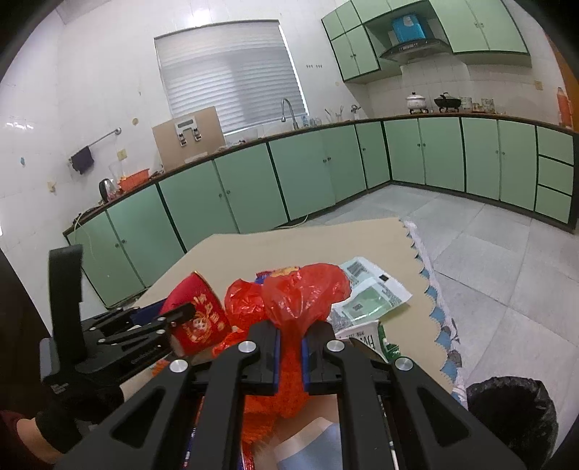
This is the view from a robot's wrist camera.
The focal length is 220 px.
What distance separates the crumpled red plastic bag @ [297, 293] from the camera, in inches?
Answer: 4.0 in
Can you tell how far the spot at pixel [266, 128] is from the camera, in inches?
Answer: 70.1 in
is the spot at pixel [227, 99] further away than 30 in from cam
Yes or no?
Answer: yes
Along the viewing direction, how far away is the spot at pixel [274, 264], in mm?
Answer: 415 mm
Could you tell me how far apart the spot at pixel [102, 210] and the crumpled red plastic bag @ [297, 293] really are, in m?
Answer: 1.765 m
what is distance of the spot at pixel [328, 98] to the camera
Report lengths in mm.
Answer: 2254 mm
